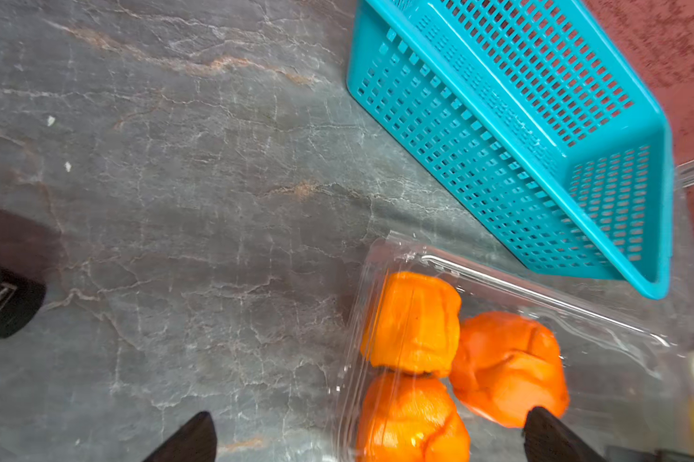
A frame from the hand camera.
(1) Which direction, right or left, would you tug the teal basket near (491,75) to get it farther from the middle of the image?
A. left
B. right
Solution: B. right
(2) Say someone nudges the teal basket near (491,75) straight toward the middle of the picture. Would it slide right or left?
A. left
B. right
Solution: A. left
